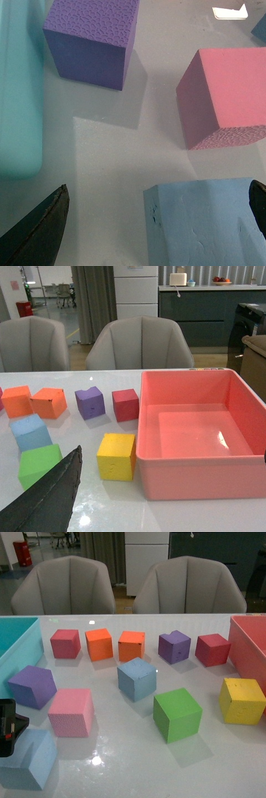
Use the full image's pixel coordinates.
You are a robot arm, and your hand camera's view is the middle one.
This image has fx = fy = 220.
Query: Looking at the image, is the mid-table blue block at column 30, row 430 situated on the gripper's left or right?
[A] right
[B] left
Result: B
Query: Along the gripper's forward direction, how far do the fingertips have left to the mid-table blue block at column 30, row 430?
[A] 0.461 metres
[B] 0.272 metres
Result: B
